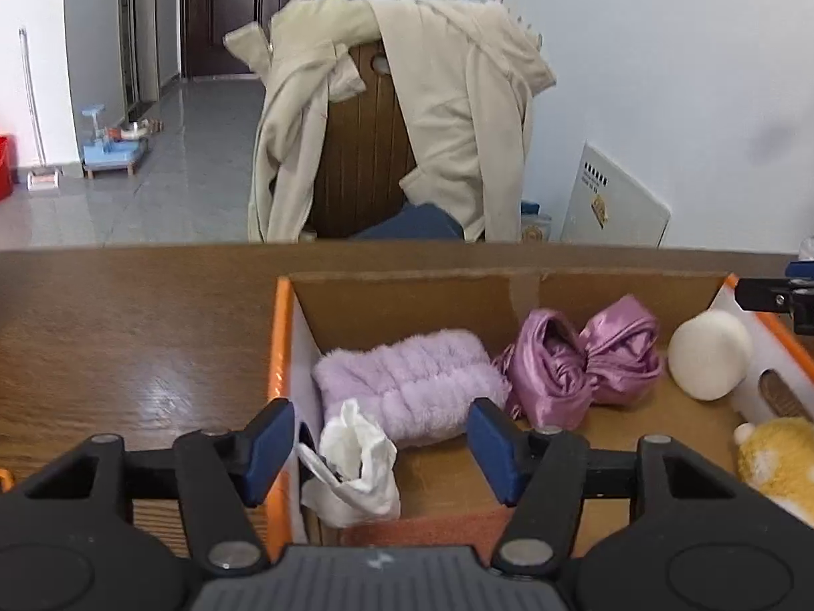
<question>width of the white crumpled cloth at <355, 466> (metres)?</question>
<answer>The white crumpled cloth at <355, 466>: about 0.035 m.</answer>
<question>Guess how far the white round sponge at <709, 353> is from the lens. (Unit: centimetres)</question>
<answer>The white round sponge at <709, 353> sits about 26.6 cm away.</answer>
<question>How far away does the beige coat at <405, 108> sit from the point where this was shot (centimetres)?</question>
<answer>Roughly 82.8 cm.</answer>
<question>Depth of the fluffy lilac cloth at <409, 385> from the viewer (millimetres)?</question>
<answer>It's roughly 243 mm from the lens.</answer>
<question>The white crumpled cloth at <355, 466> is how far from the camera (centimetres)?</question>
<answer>18.3 cm, roughly.</answer>
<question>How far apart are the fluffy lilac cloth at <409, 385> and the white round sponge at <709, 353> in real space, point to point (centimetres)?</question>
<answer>About 19.6 cm, straight-line.</answer>
